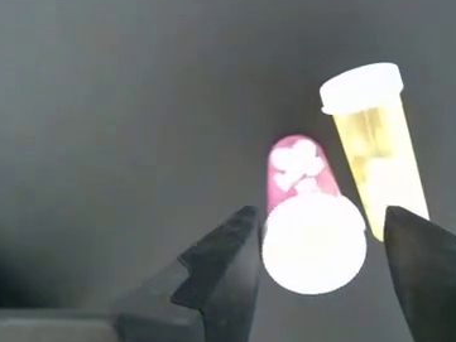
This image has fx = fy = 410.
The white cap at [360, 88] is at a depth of 13 cm.
